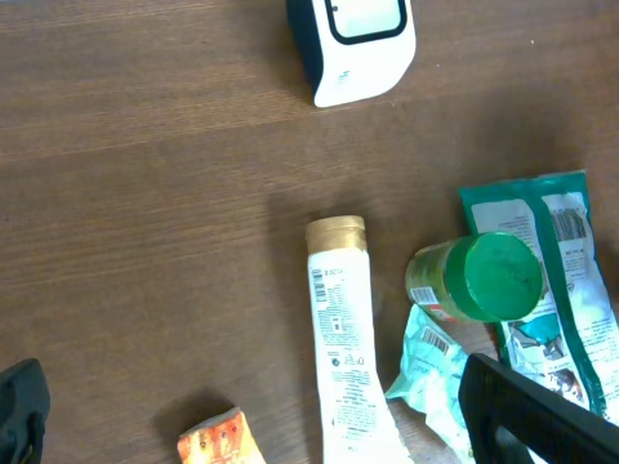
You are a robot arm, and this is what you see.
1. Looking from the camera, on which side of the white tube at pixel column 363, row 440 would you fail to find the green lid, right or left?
left
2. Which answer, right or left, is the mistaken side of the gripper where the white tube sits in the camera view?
left
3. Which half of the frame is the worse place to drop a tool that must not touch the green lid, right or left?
right
